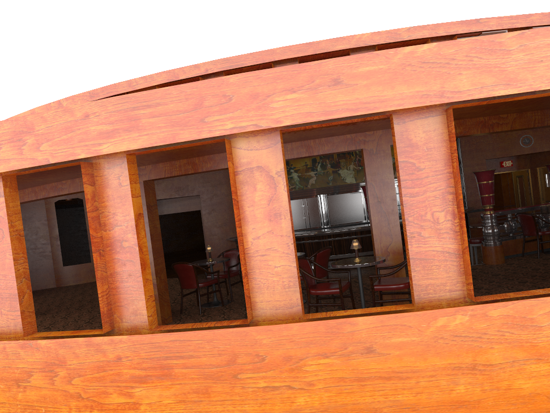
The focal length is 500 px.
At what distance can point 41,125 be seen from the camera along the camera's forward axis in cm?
418

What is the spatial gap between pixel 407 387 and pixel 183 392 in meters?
1.72

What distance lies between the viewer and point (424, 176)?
12.6 ft

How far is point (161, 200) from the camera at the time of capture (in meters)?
15.6

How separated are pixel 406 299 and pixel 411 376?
1991 mm

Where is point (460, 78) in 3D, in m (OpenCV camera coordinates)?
(1.32, -0.91, 3.59)

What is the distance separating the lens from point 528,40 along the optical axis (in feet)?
11.7

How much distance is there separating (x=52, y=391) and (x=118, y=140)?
2.22 metres

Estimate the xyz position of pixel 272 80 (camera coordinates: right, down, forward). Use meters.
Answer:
(-0.02, -0.93, 3.73)

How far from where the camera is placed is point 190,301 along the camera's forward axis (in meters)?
8.73

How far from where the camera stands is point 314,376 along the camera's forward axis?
374cm

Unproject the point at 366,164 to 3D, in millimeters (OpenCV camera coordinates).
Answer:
(1141, -520, 6294)

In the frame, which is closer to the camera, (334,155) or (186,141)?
(186,141)

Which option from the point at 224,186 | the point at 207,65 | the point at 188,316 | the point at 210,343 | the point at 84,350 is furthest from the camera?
the point at 224,186

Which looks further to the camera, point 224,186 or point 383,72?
point 224,186

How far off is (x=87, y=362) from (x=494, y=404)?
320 centimetres

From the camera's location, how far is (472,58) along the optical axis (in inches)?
141

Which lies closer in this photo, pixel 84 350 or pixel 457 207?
pixel 457 207

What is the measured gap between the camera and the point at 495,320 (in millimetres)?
3601

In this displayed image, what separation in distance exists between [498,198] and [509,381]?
54.8 feet

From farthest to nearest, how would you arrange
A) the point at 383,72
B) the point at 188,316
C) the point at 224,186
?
the point at 224,186 > the point at 188,316 > the point at 383,72

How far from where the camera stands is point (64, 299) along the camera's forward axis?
36.2ft

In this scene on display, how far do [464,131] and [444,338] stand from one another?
135 inches
